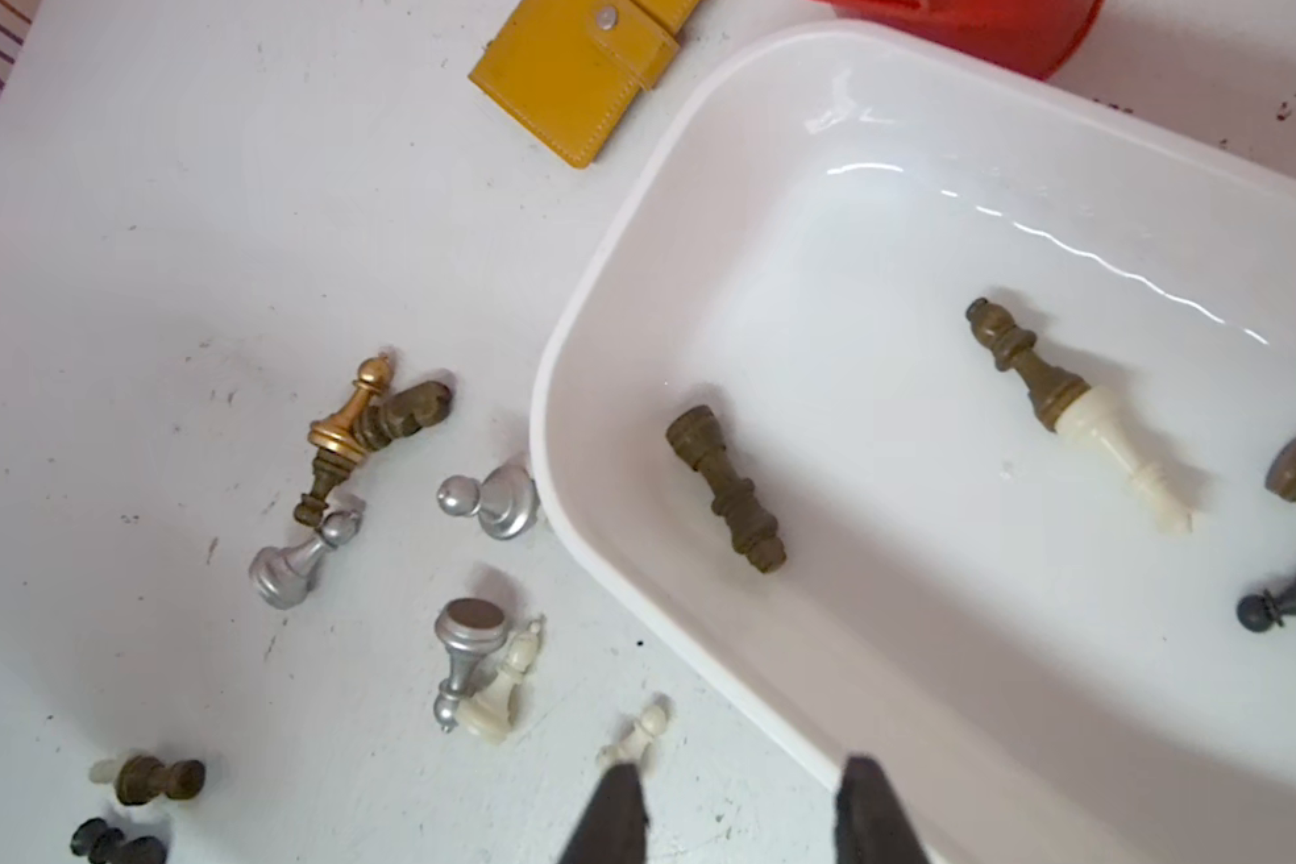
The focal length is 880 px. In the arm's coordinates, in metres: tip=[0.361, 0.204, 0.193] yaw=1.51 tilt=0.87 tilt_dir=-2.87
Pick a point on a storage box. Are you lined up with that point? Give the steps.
Storage box: at (1033, 718)
Going straight down, the gripper lands at: (982, 703)
Gap right in the picture ≈ 0.014 m
Gap up in the picture ≈ -0.003 m
Picture right, in the arm's axes = (cos(yaw), sin(yaw)) = (cos(1.51), sin(1.51)) = (0.061, 0.998)
Picture up, in the arm's axes = (-sin(yaw), cos(yaw)) = (-0.998, 0.061)
Move = gap right × picture right + gap up × picture up = 0.014 × (0.061, 0.998) + (-0.003) × (-0.998, 0.061) = (0.004, 0.014) m
Target = tip + move = (0.361, 0.204) + (0.004, 0.014) = (0.365, 0.218) m
Length of the move = √(0.004² + 0.014²) = 0.015 m
Lined up (within 0.02 m)? 0.015 < 0.02, so yes
